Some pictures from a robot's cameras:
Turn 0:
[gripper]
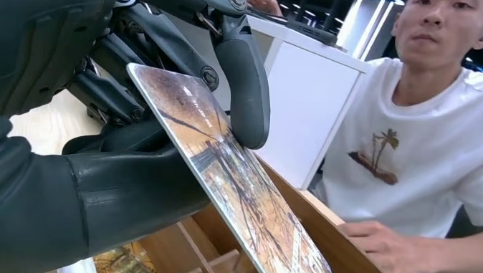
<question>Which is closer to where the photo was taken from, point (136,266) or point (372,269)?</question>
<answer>It looks like point (372,269) is nearer.</answer>
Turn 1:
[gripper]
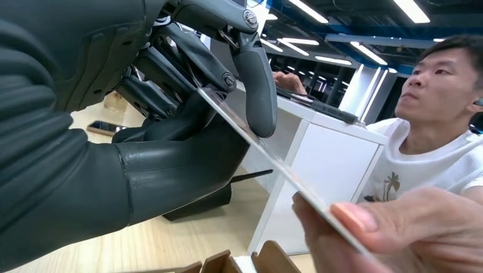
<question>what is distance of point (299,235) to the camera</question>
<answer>I'd say 408 millimetres.</answer>
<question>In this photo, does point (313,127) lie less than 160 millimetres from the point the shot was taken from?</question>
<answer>no</answer>
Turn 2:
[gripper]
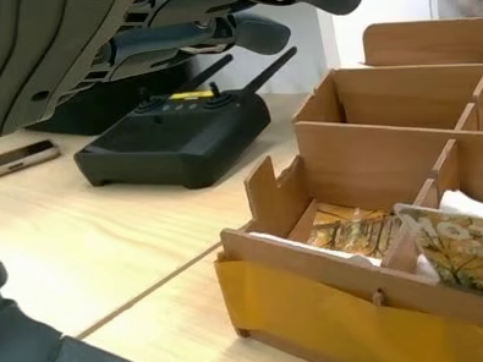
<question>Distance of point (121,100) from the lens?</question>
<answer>Approximately 806 millimetres.</answer>
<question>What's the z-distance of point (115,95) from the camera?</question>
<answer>Close to 800 millimetres.</answer>
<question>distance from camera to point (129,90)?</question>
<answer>I'd say 813 millimetres.</answer>
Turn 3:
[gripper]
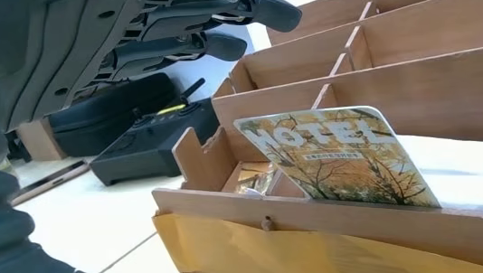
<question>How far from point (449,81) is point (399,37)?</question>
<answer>Around 62 millimetres.</answer>
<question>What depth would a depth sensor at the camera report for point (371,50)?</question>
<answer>About 232 millimetres from the camera.</answer>
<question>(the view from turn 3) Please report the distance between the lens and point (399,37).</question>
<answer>I'd say 218 millimetres.</answer>
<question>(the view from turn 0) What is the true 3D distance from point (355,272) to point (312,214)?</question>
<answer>About 44 millimetres.</answer>
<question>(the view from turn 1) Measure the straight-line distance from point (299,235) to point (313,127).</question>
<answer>Straight line: 192 millimetres.</answer>
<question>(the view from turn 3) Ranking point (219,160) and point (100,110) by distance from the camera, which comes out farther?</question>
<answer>Point (100,110) is further away.</answer>
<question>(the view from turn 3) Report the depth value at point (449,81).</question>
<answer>About 165 millimetres.</answer>
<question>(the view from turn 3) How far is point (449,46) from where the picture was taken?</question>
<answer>I'd estimate 202 millimetres.</answer>
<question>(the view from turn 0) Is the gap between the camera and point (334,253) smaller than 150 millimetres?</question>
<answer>no</answer>
